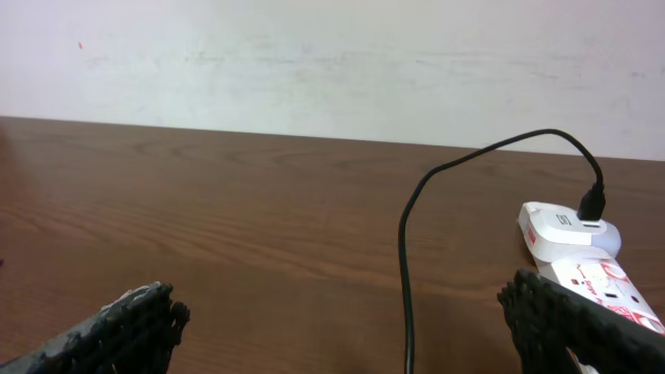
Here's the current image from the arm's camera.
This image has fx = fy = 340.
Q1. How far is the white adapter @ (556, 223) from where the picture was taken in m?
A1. 0.30 m

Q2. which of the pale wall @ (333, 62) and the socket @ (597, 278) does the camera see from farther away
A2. the pale wall

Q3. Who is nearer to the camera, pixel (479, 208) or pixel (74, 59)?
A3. pixel (479, 208)

